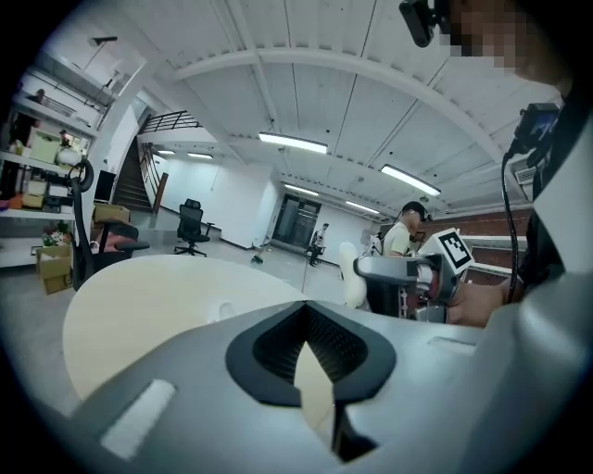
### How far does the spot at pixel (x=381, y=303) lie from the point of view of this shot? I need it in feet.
The estimated depth of the spot at pixel (x=381, y=303) from the camera is 0.6 feet.

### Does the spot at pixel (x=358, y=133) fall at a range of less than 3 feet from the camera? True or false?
false

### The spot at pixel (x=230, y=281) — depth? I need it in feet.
The spot at pixel (x=230, y=281) appears at a camera distance of 2.2 feet.

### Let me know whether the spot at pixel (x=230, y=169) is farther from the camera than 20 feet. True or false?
false

